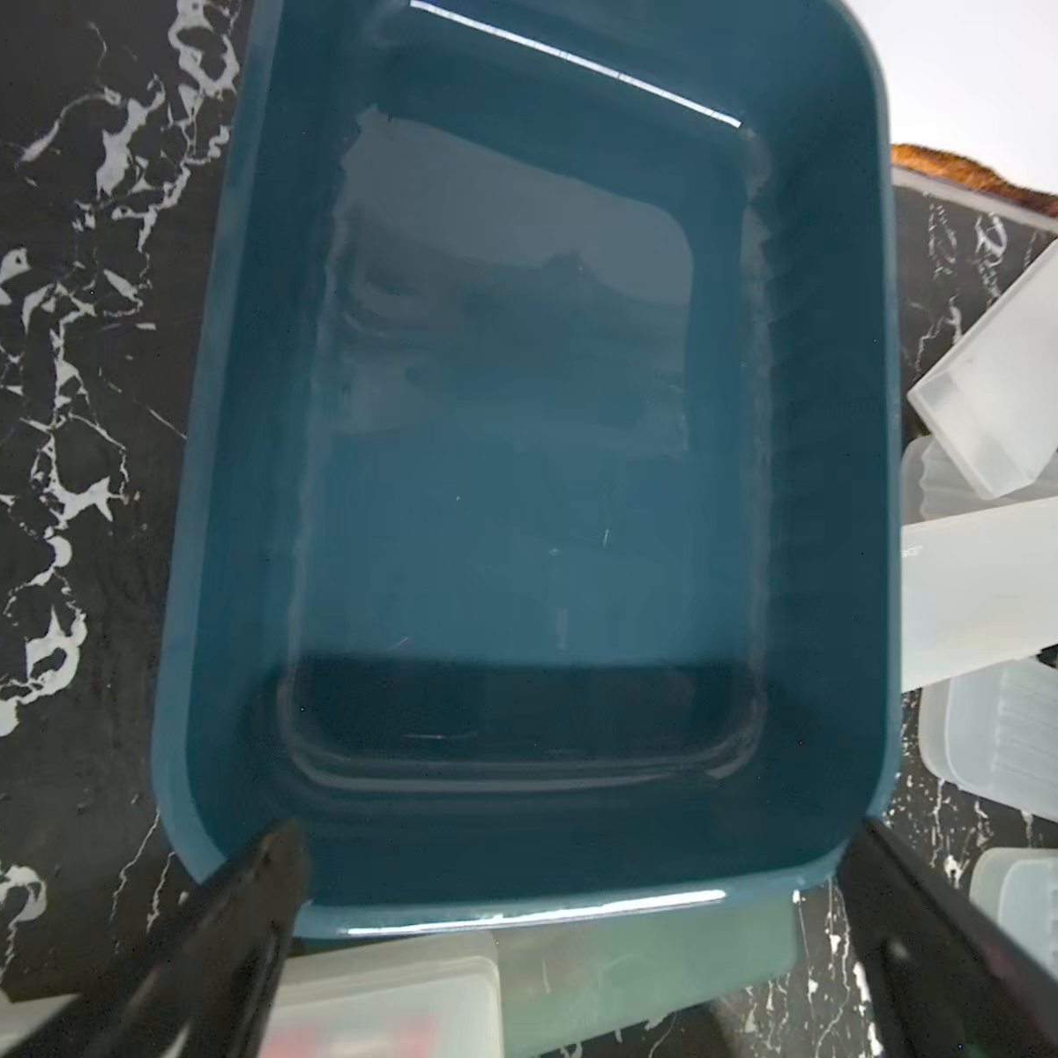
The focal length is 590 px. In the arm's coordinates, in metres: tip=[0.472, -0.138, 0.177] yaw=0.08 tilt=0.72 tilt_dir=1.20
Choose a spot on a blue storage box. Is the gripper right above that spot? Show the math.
Blue storage box: at (530, 633)
Where the gripper would land: (440, 714)
Offset right in the image ≈ 0.038 m
Offset up in the image ≈ 0.030 m
Image right, in the arm's axes = (cos(yaw), sin(yaw)) = (cos(0.08), sin(0.08)) = (0.997, 0.080)
Image up, in the arm's axes = (-sin(yaw), cos(yaw)) = (-0.080, 0.997)
Move = offset right · image right + offset up · image up = 0.038 · (0.997, 0.080) + 0.030 · (-0.080, 0.997) = (0.035, 0.033) m
Target = tip + move = (0.472, -0.138) + (0.035, 0.033) = (0.507, -0.105) m
Length of the move = √(0.035² + 0.033²) = 0.048 m
Lined up (within 0.02 m)? 0.048 ≥ 0.02, so no
